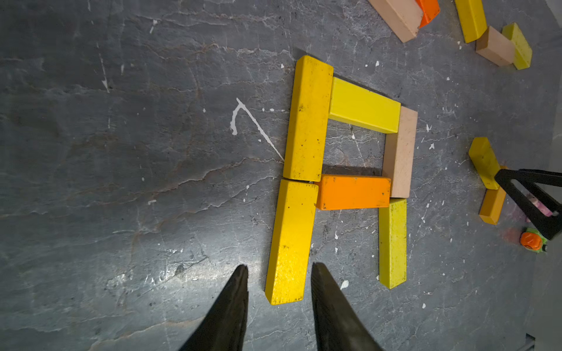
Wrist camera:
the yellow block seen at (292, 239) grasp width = 0.032 m
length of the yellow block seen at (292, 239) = 0.091 m
